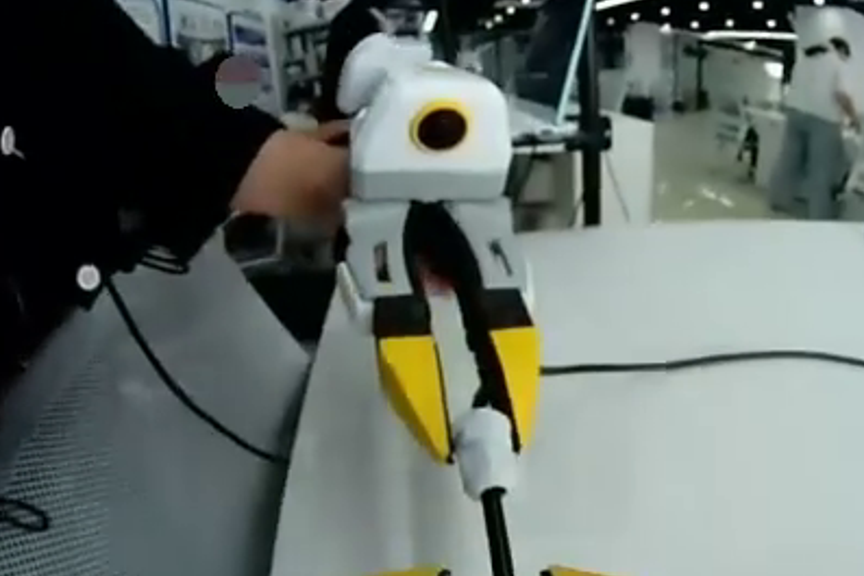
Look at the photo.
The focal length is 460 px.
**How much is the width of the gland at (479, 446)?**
2.2 cm

